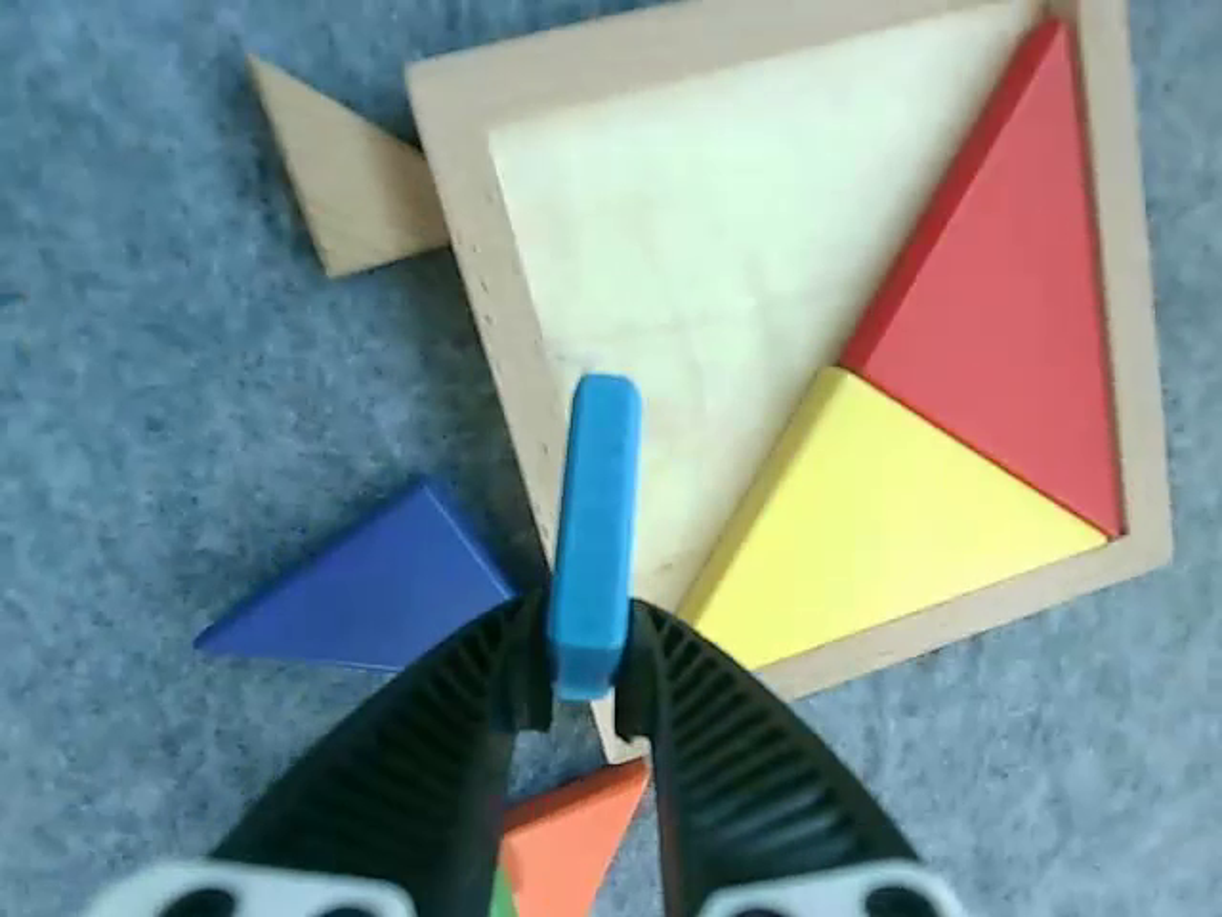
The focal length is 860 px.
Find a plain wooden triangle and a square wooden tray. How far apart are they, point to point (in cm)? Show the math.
Plain wooden triangle: pixel (346, 182), depth ≈ 13.4 cm
Square wooden tray: pixel (463, 247), depth ≈ 13.4 cm
Gap in the image plane ≈ 2.1 cm
Depth gap = 13.4 - 13.4 = 0.0 cm
Total distance = √(gap in the image plane² + depth gap²) = √(2.1² + 0.0²) = 2.1 cm
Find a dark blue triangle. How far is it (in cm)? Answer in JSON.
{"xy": [373, 595], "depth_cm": 14.6}
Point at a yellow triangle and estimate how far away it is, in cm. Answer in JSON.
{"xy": [888, 526], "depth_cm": 16.1}
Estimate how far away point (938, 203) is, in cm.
15.4
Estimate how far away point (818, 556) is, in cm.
15.9
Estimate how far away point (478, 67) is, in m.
0.129
